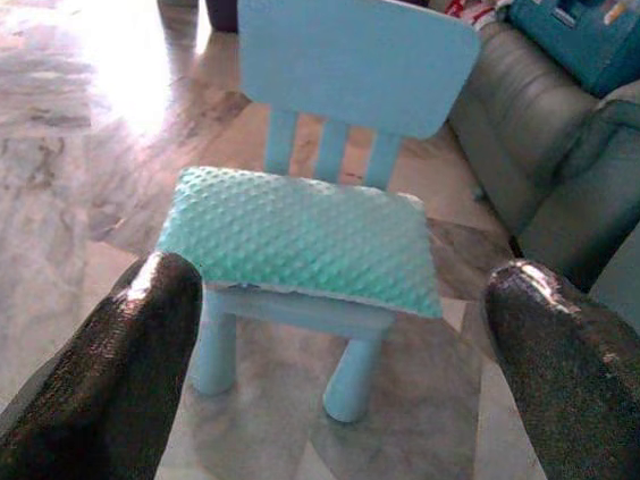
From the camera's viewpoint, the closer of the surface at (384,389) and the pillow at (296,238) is the pillow at (296,238).
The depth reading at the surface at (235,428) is 85.0 cm.
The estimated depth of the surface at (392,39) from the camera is 70.0 cm.
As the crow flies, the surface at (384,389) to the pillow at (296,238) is 44.7 cm.
